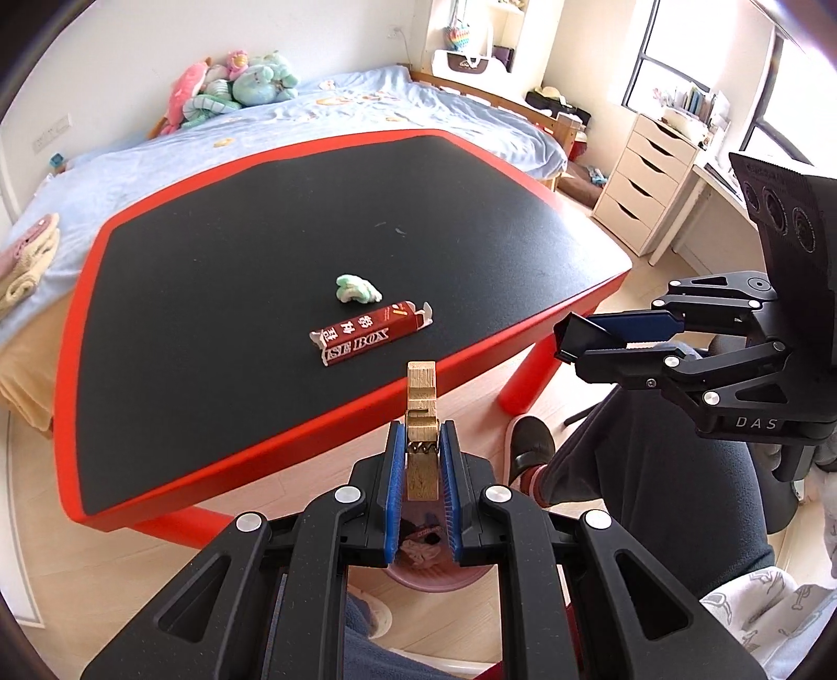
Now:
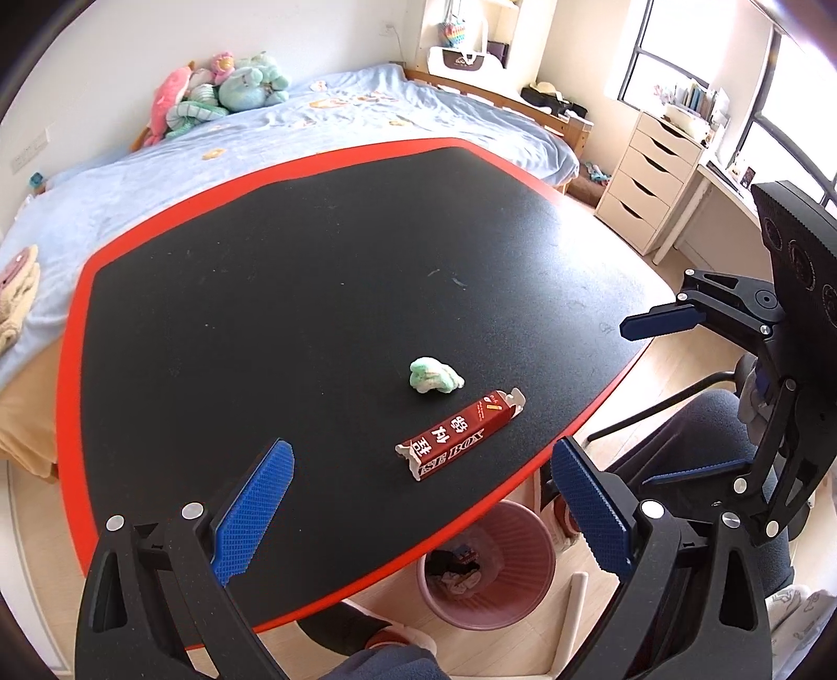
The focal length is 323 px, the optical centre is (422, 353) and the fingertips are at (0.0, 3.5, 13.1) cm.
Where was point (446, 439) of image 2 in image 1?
[352, 330]
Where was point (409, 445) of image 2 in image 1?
[320, 332]
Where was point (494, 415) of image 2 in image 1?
[399, 318]
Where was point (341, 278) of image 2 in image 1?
[304, 227]
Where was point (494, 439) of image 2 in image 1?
[400, 342]
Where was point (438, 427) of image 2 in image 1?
[347, 321]
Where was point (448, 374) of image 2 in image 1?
[366, 287]
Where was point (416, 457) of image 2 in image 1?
[323, 342]
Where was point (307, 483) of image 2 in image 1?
[232, 359]
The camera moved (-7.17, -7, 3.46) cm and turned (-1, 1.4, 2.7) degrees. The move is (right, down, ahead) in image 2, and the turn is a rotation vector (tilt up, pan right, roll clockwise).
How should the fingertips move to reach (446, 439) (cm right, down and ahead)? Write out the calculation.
In image 1: (352, 330)
Lens distortion: small
Corrected for the turn = (352, 330) rotated by (1, -1.4, -2.7) degrees = (342, 328)
Shift in y = 328 - 439 = -111 px
Pixels from centre = 328 - 353 = -25 px
Depth = (focal length * move down - pixels from centre * move ahead) / shift = (323 * (-7) - (-25) * 3.46) / (-111) = (-2261 - (-86.5)) / (-111) = -2174.5 / (-111) = 19.6 cm
Right of the camera = (x - centre x) * depth / focal length = (446 - 422) * 19.6 / 323 = 1.5 cm
Down from the camera = (y - centre y) * depth / focal length = (439 - 353) * 19.6 / 323 = 5.2 cm
From the fingertips = (right, down, depth) - fingertips = (1.5, 5.2, 19.6) - (0.0, 3.5, 13.1) = (1.5, 1.7, 6.5) cm
Between the fingers? no
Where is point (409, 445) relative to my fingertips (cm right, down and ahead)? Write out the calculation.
In image 1: (320, 332)
Lens distortion: small
Corrected for the turn = (320, 332) rotated by (1, -1.4, -2.7) degrees = (310, 331)
Shift in y = 331 - 445 = -114 px
Pixels from centre = 331 - 353 = -22 px
Depth = (focal length * move down - pixels from centre * move ahead) / shift = (323 * (-7) - (-22) * 3.46) / (-114) = (-2261 - (-76.12)) / (-114) = -2184.88 / (-114) = 19.2 cm
Right of the camera ≈ -0.7 cm
Down from the camera ≈ 5.6 cm
From the fingertips = (right, down, depth) - fingertips = (-0.7, 5.6, 19.2) - (0.0, 3.5, 13.1) = (-0.7, 2.1, 6.1) cm
Between the fingers? no
